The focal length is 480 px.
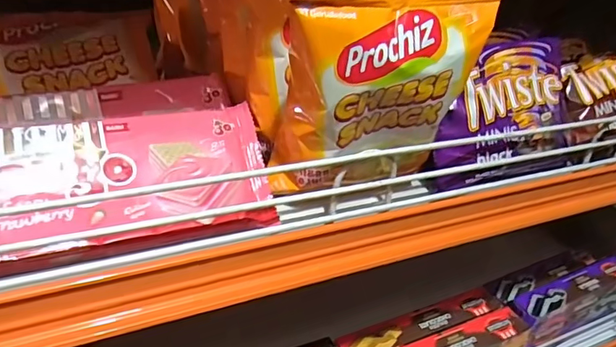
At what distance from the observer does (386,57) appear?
0.771 ft

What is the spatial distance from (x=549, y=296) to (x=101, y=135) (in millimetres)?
536

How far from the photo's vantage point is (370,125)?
266 millimetres

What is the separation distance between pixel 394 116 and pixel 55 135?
18.4cm

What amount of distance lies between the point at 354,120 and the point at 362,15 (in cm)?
5.4

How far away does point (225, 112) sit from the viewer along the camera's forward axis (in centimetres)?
30.5

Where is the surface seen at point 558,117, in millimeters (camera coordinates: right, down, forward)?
(216, -49, 409)

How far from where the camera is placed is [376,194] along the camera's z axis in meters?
0.321

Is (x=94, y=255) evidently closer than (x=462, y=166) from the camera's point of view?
Yes

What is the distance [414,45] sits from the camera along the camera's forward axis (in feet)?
0.789

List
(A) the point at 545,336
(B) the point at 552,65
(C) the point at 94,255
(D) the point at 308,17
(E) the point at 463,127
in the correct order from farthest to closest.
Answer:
1. (A) the point at 545,336
2. (B) the point at 552,65
3. (E) the point at 463,127
4. (C) the point at 94,255
5. (D) the point at 308,17

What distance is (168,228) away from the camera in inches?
10.33

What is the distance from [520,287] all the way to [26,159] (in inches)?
21.78

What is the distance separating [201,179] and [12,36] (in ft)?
0.502

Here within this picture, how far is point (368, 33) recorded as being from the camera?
23.0cm

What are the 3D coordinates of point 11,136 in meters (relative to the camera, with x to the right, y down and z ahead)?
(-0.153, -0.019, 0.251)

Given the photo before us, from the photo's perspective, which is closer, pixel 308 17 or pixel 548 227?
pixel 308 17

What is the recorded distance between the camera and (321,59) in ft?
0.745

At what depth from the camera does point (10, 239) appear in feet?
0.755

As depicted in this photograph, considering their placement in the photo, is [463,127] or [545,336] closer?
[463,127]

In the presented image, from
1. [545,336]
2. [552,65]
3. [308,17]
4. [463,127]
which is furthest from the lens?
[545,336]

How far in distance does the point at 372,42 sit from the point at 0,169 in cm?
19.4

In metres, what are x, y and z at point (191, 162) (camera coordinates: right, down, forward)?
(-0.067, -0.006, 0.278)
